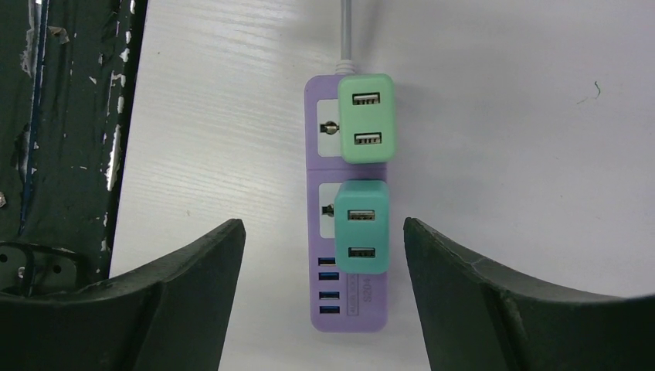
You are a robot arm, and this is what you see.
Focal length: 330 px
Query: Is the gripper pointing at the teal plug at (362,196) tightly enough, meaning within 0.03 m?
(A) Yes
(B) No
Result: (A) Yes
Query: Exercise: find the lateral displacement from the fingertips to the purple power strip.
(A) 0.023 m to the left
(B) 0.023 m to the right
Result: (B) 0.023 m to the right
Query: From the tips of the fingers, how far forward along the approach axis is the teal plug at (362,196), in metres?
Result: 0.011 m
